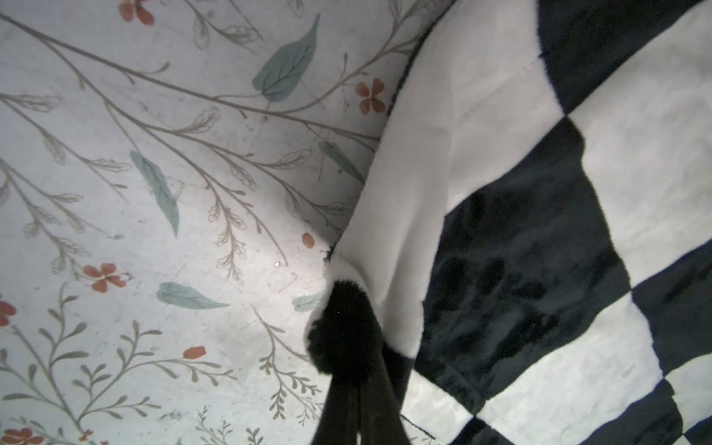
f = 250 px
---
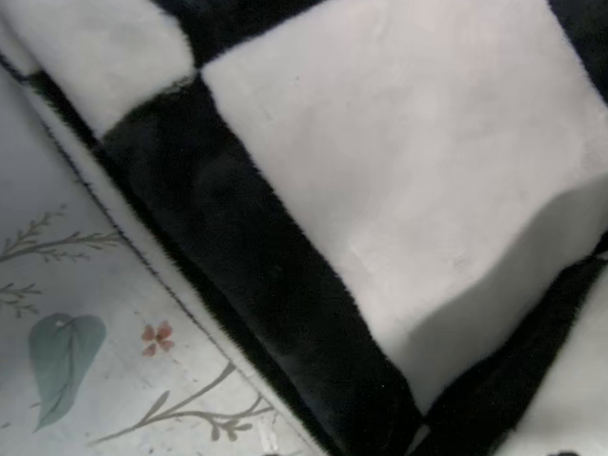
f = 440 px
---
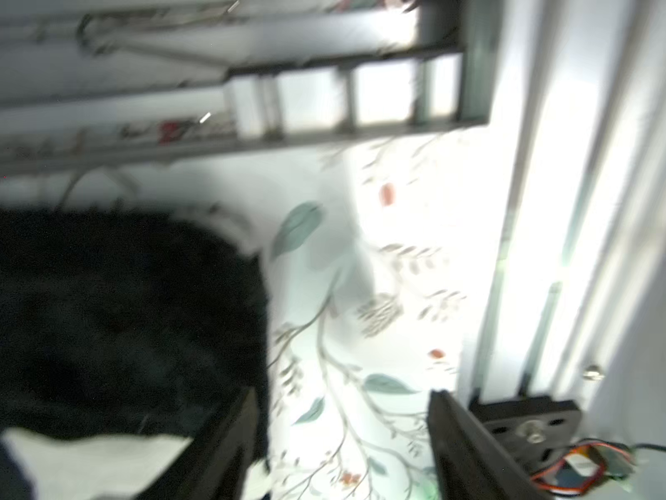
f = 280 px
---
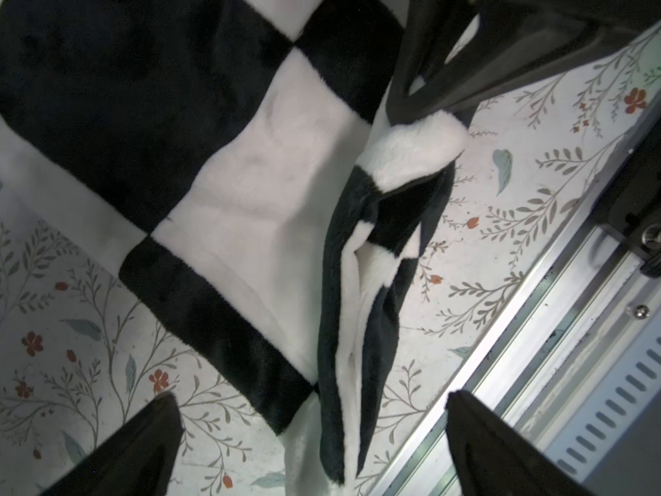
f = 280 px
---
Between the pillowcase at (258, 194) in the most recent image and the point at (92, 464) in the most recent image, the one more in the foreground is the point at (92, 464) in the most recent image.
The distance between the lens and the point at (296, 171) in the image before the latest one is 10.6 cm.
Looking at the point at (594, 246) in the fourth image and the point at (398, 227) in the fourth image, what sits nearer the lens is the point at (398, 227) in the fourth image.
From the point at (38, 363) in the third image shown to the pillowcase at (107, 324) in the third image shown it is 4.0 cm.
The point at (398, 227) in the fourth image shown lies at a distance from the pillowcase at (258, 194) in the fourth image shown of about 9.2 cm.
